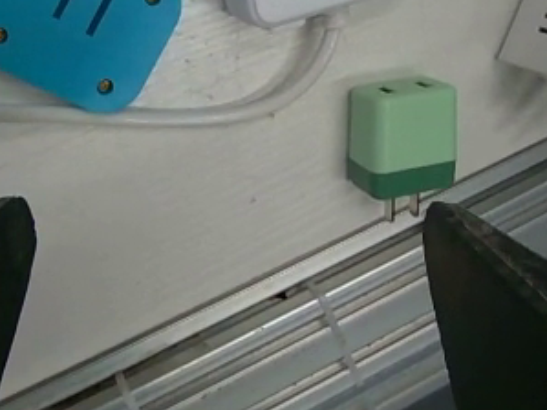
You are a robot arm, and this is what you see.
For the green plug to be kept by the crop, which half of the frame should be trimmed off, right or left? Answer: Left
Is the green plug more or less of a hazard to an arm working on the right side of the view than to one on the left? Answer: More
